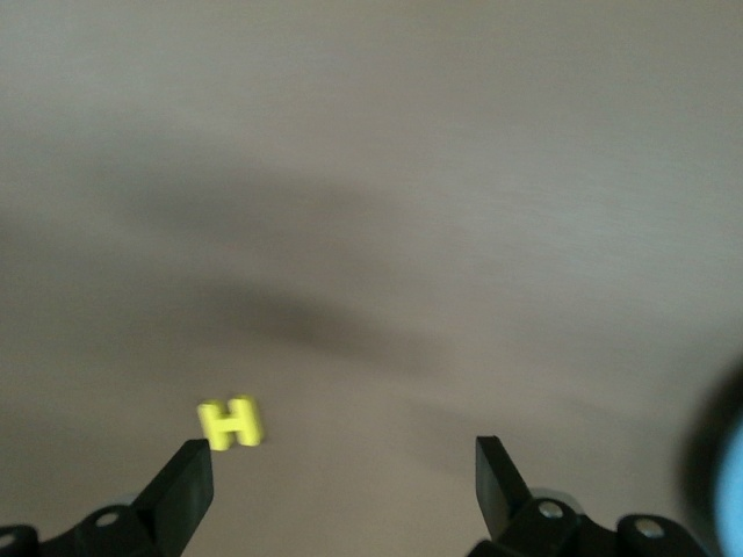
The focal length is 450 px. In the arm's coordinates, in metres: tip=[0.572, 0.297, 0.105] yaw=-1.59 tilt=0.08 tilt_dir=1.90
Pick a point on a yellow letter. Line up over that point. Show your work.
Yellow letter: at (240, 422)
Where the gripper would land: (368, 352)
Offset right in the image ≈ -0.079 m
Offset up in the image ≈ -0.044 m
Image right, in the arm's axes = (cos(yaw), sin(yaw)) = (cos(-1.59), sin(-1.59)) = (-0.019, -1.000)
Image up, in the arm's axes = (-sin(yaw), cos(yaw)) = (1.000, -0.019)
Move = offset right × image right + offset up × image up = -0.079 × (-0.019, -1.000) + (-0.044) × (1.000, -0.019) = (-0.042, 0.080) m
Goal = tip + move = (0.572, 0.297) + (-0.042, 0.080) = (0.530, 0.377) m
Length of the move = √((-0.042)² + 0.080²) = 0.090 m
Lined up before the move (within 0.02 m)? 0.090 ≥ 0.02, so no
